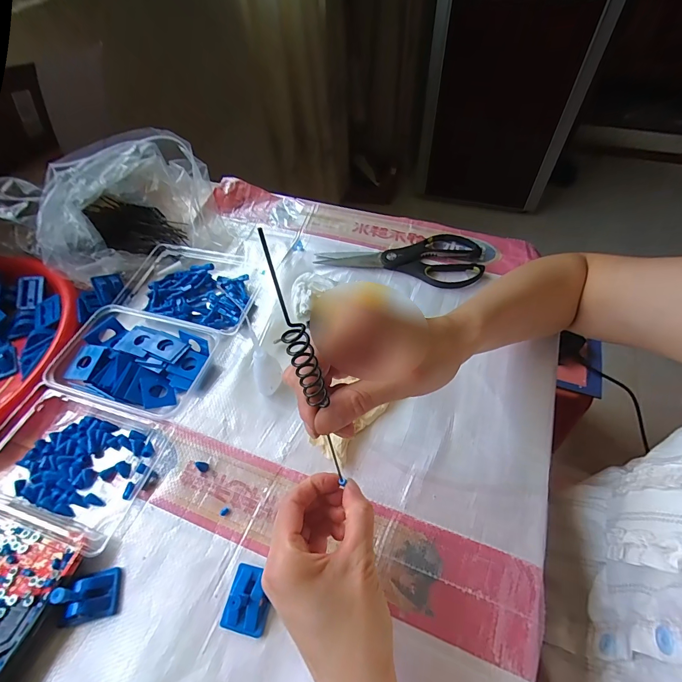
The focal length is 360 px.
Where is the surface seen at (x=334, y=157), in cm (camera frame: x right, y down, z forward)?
(-2.8, -77.6, 153.6)

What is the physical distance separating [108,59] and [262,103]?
0.439 m

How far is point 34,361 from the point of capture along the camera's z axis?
41.1 cm

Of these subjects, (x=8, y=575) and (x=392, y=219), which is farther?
(x=392, y=219)

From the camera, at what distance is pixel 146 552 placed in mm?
323

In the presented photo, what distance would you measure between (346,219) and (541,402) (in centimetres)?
37.4

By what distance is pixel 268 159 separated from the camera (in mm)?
1432

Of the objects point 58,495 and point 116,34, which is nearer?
point 58,495

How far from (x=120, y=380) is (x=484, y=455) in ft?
1.272

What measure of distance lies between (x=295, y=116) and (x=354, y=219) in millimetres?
971

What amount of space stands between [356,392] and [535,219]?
2420mm

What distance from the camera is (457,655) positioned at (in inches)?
10.63

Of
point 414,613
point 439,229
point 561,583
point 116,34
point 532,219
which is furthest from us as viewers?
point 532,219

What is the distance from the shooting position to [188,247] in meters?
0.500

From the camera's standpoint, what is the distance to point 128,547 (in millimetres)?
327

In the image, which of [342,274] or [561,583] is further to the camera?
[342,274]

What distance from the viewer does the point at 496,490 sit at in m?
0.333

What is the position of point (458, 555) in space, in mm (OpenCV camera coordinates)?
(98, 178, 303)

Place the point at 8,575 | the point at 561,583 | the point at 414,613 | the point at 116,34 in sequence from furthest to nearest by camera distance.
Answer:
the point at 116,34 → the point at 561,583 → the point at 8,575 → the point at 414,613

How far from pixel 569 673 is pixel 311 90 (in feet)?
4.844

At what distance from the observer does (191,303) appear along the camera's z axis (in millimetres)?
480

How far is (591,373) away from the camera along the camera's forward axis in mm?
715

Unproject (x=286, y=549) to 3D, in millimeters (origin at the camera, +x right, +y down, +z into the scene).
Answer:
(-34, 130, 226)
